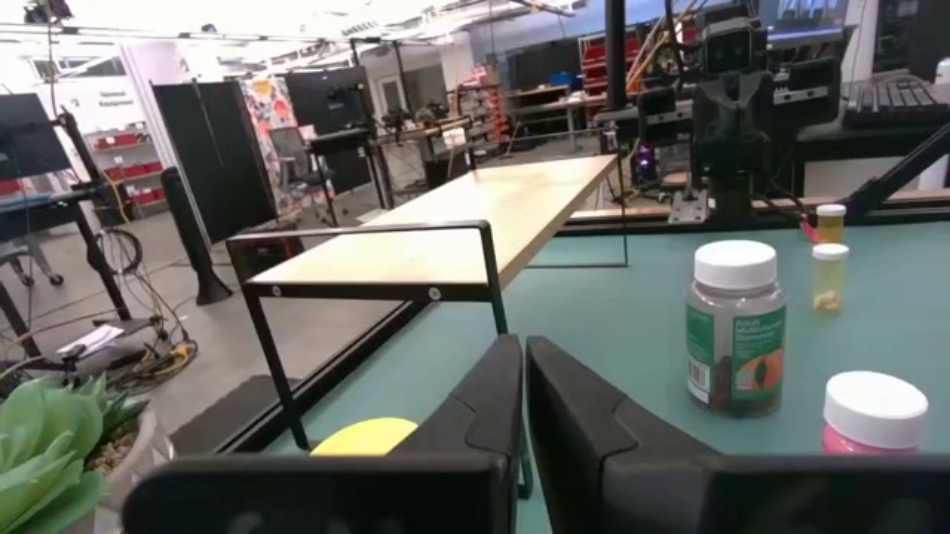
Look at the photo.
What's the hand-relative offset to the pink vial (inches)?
7.0 right, then 3.2 down, then 3.7 forward
